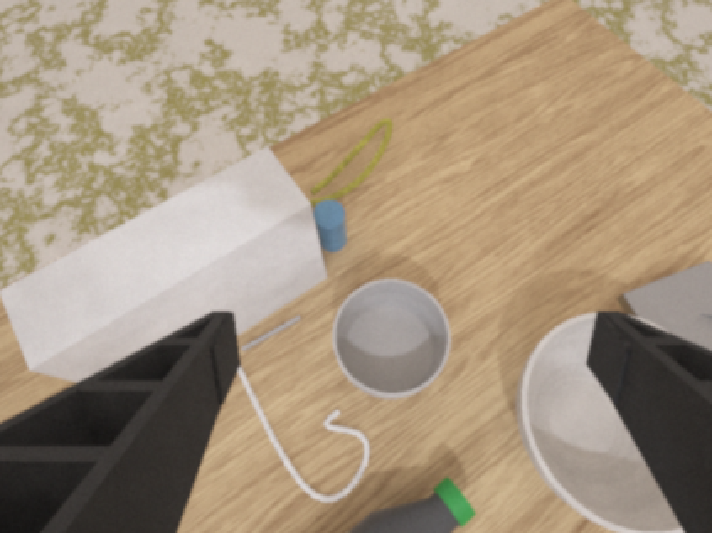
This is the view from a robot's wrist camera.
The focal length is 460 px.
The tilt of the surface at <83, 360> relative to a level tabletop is 90°.
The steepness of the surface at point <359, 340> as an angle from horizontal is 0°.
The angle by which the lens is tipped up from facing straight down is 22°.
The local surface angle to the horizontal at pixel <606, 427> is 1°.
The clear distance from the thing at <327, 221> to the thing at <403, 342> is 5.8cm.
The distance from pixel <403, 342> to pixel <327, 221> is 12.4cm.
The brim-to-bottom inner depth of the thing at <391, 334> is 4.9cm.
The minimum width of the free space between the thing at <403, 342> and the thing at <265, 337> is 4.0cm.
